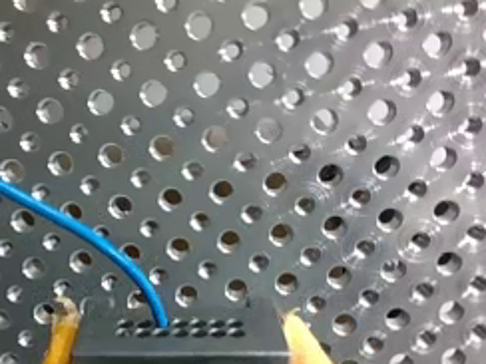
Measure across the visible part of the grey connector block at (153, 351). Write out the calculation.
Real span ≈ 4.2 cm
Edge pixels: (74, 353), (285, 348)
Span in the image = sqrt((285 - 74)^2 + (353 - 348)^2) = 211 px
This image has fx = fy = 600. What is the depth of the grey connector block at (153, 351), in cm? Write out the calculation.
Distance = focal length * real span / span in the image = 600 * 4.2 / 211 = 11.9 cm
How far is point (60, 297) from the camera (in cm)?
24.6
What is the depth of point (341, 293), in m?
0.23
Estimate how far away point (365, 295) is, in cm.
23.7
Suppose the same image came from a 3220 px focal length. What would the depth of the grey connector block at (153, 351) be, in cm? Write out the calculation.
Distance = focal length * real span / span in the image = 3220 * 4.2 / 211 = 64.1 cm
